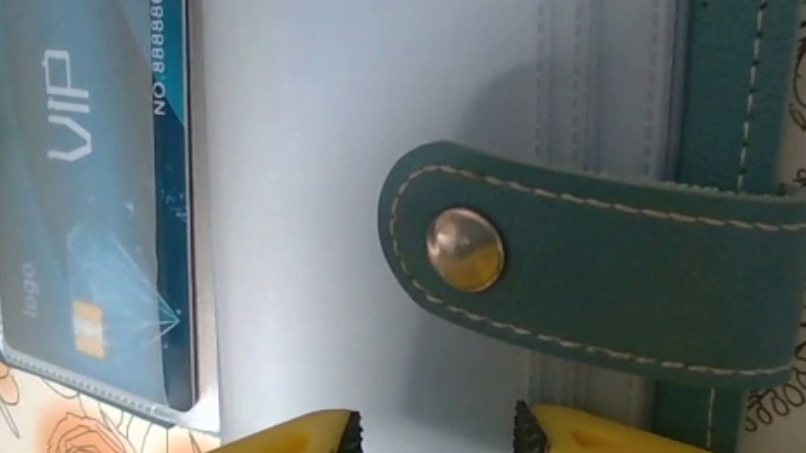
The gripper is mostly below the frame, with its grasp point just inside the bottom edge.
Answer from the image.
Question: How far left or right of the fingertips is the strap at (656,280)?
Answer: 0.9 in right

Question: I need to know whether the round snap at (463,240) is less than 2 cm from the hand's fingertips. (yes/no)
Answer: no

